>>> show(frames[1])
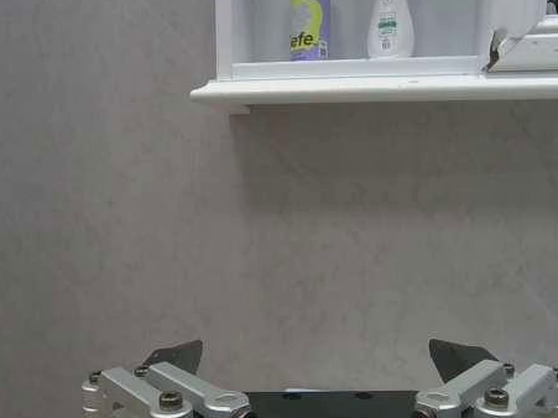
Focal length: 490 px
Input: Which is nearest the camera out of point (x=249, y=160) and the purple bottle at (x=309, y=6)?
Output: the purple bottle at (x=309, y=6)
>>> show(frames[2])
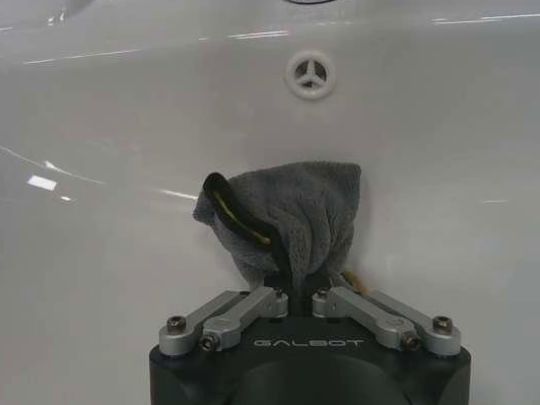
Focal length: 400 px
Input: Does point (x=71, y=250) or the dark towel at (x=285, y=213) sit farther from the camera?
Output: point (x=71, y=250)
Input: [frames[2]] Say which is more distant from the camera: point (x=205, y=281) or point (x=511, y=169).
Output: point (x=205, y=281)
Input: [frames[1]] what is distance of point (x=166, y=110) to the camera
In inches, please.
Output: 25.5 in
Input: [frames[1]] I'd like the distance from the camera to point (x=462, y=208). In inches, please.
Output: 22.8 in
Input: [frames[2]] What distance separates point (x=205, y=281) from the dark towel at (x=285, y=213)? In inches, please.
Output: 3.7 in
